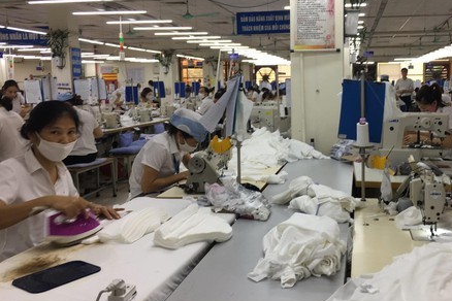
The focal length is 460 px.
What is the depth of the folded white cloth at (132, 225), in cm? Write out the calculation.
Endpoints: (101, 242), (161, 209)
Physical size ≈ 33.1 cm
Size in pixels = √((161 − 101)² + (242 − 209)²) = 68 px
Depth = focal length × physical size / size in pixels = 460 × 33.1 / 68 = 223.9 cm
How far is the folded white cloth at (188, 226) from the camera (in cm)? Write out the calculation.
Endpoints: (154, 233), (231, 221)
Physical size ≈ 36.8 cm
Size in pixels = √((231 − 154)² + (233 − 221)²) = 78 px
Depth = focal length × physical size / size in pixels = 460 × 36.8 / 78 = 217.0 cm
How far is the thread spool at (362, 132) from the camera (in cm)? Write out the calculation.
Endpoints: (362, 117), (362, 147)
Physical size ≈ 18.4 cm
Size in pixels = 147 − 117 = 30 px
Depth = focal length × physical size / size in pixels = 460 × 18.4 / 30 = 282.1 cm
